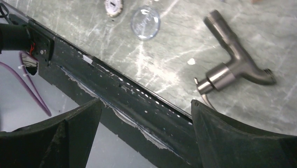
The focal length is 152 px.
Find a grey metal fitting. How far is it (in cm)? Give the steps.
Location: (234, 66)
Edge pixels: (197, 88), (243, 47)
Size in the image = √((243 − 197)² + (88 − 47)²) = 62 px
Actual size ≈ 6.9 cm
Depth = focal length × actual size / size in the image = 152 × 6.9 / 62 = 16.9 cm
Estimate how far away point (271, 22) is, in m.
0.17
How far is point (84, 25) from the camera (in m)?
0.30
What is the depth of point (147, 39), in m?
0.24
